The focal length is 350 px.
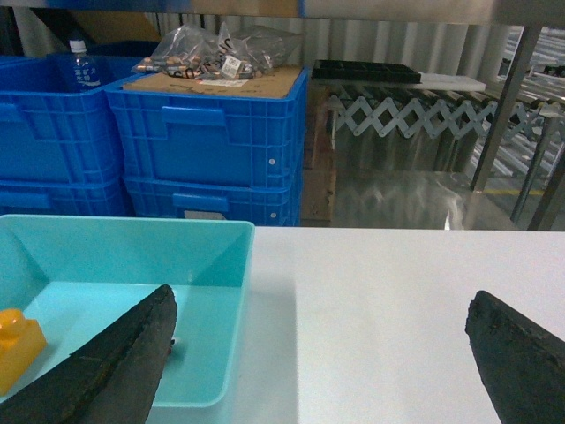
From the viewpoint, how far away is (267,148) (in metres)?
0.607

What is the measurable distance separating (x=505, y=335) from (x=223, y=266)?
0.394 metres

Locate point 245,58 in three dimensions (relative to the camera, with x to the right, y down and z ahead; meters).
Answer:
(-0.091, -0.360, 0.782)

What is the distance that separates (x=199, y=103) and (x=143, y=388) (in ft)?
1.824

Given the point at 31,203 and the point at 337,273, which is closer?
the point at 337,273

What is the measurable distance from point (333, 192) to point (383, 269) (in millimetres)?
602

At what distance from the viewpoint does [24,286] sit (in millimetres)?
451

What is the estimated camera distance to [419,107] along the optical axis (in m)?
1.475

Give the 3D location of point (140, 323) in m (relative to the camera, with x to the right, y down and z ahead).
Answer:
(-0.033, 0.024, 0.081)

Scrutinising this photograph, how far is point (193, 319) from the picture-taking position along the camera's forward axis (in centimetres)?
42.1

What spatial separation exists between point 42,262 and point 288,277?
321 millimetres

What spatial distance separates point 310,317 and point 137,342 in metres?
0.379

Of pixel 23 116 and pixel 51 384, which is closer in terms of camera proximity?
pixel 51 384

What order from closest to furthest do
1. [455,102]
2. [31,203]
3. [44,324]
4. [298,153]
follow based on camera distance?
[44,324], [31,203], [298,153], [455,102]

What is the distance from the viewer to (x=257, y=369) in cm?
37.3

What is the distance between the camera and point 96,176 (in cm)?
62.4

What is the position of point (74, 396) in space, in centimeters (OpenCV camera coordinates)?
(-3.7, 3.1, 6.2)

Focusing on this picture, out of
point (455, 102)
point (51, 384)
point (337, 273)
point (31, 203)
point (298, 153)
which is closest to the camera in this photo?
point (51, 384)

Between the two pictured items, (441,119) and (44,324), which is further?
(441,119)

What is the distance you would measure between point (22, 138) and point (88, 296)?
33.1 centimetres

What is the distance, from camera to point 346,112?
4.866 feet

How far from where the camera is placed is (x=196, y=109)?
22.50 inches

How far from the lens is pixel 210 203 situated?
65.3 centimetres
